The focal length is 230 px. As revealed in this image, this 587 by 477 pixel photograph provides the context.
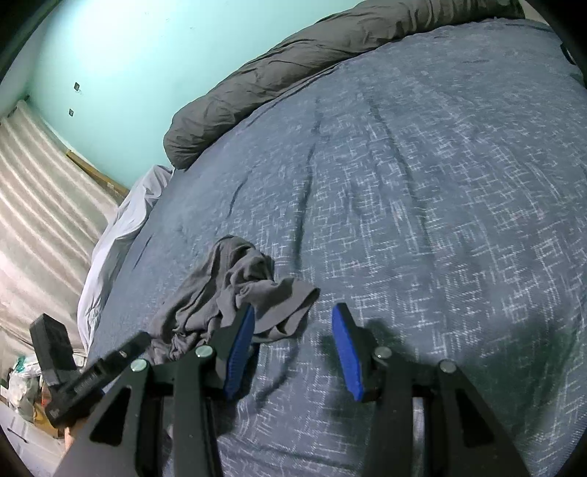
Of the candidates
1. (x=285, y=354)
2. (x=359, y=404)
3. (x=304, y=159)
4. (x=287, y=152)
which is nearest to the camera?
(x=359, y=404)

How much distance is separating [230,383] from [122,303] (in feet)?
2.187

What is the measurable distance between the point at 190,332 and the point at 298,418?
14.7 cm

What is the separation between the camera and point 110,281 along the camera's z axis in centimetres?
75.4

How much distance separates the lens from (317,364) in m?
0.137

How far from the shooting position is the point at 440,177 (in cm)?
15.0

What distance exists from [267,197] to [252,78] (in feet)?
2.218

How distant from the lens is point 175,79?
2.713ft

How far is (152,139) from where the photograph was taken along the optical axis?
45.44 inches

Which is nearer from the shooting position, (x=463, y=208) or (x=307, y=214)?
(x=463, y=208)

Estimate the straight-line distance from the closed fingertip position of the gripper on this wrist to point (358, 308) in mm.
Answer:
45

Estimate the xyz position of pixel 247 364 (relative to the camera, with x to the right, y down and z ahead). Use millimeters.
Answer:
(-38, 92, 168)

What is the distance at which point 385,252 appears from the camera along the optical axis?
0.498ft

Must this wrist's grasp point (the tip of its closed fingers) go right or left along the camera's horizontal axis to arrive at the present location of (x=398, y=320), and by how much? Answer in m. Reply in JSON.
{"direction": "right", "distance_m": 0.062}

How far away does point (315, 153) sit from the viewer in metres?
0.287

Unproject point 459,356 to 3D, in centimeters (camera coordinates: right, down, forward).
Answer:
(8.9, 5.5, 8.7)

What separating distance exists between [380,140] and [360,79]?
306 millimetres

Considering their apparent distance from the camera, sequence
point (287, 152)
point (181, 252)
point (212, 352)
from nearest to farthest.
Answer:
point (212, 352), point (287, 152), point (181, 252)

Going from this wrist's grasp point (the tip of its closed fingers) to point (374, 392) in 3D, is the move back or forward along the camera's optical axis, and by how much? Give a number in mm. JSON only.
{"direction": "back", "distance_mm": 66}

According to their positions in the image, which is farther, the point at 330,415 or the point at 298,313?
the point at 298,313

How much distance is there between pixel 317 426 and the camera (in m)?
0.109

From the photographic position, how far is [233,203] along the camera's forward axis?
14.01 inches

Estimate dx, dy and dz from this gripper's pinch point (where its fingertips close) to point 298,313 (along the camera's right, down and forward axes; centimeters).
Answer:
(0.2, 1.0, 3.9)

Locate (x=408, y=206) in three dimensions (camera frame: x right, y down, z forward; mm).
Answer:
(90, -36, 157)

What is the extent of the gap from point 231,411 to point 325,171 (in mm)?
264

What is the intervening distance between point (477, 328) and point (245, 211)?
299 millimetres

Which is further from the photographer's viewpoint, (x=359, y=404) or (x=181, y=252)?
(x=181, y=252)
